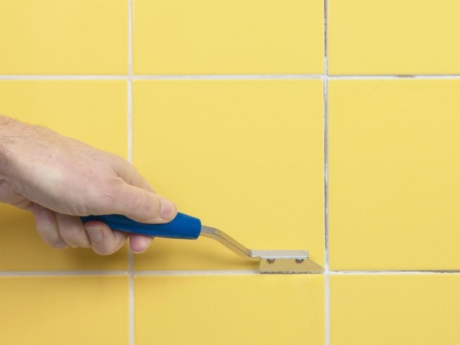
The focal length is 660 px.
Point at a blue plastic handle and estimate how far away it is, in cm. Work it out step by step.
Position in the image: (153, 230)
Endpoints: (82, 220), (201, 230)
Span in pixels = sqrt((201 - 82)^2 + (230 - 220)^2) = 119 px
Real span: about 9.0 cm
Depth = focal length * real span / span in pixels = 660 * 9.0 / 119 = 49.9 cm
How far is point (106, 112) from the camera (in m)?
0.547
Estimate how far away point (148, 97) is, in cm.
54.7
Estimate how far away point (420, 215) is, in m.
0.547
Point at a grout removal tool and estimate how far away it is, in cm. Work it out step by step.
Position in the image: (196, 229)
Endpoints: (83, 217), (321, 267)
Span in pixels = sqrt((321 - 83)^2 + (267 - 217)^2) = 243 px
Real span: about 19.2 cm
Depth = focal length * real span / span in pixels = 660 * 19.2 / 243 = 52.1 cm
